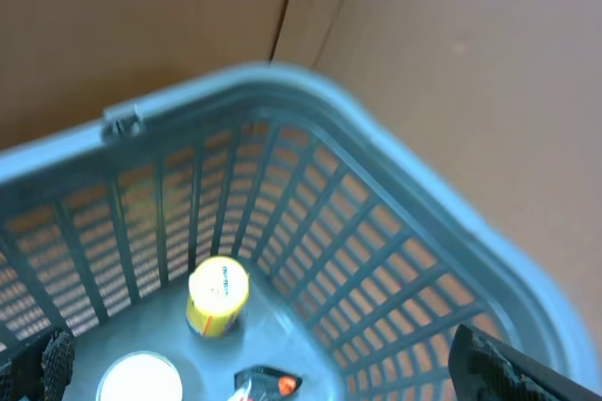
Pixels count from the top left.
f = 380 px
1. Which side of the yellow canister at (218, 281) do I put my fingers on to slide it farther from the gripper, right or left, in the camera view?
right
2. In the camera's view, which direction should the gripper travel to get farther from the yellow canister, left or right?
right
